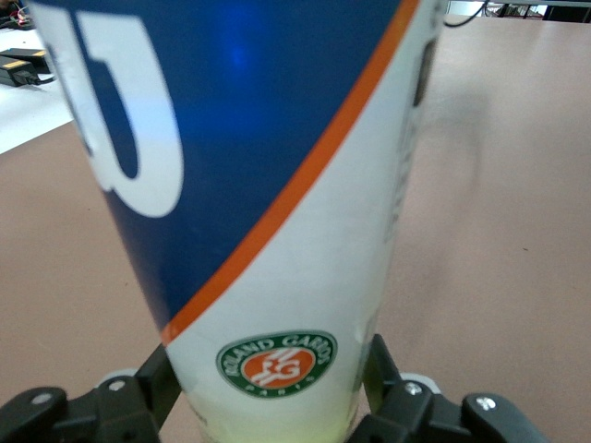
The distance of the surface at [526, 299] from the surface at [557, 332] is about 3 centimeters.
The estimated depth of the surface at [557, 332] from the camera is 24 centimeters.
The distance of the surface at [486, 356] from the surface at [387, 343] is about 6 centimeters.
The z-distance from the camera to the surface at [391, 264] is 29 centimeters.
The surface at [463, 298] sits 26 centimeters from the camera.
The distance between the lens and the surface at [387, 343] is 23 centimeters.
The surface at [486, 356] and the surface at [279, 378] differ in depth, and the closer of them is the surface at [279, 378].
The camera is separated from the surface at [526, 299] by 26 centimeters.
